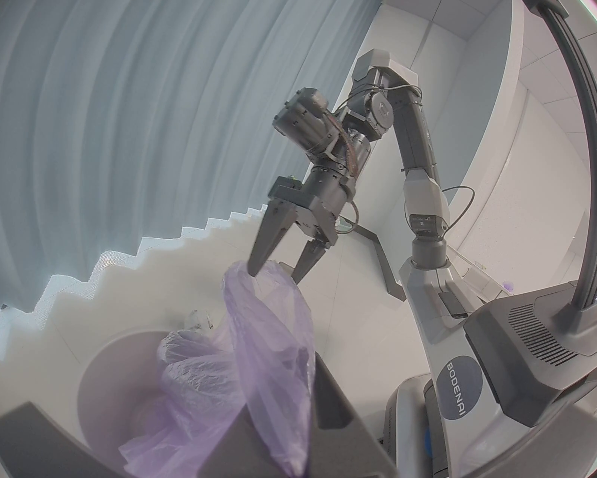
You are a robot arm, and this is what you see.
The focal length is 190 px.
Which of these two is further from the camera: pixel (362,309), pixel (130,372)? pixel (362,309)
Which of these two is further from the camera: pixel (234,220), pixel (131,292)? pixel (234,220)
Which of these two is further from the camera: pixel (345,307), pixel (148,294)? pixel (345,307)
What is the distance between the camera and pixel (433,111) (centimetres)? around 161.5 cm
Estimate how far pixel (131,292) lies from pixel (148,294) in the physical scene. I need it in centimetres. around 5.7 cm
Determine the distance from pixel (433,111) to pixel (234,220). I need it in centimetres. around 226.6 cm
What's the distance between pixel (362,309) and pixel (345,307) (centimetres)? around 11.8 cm
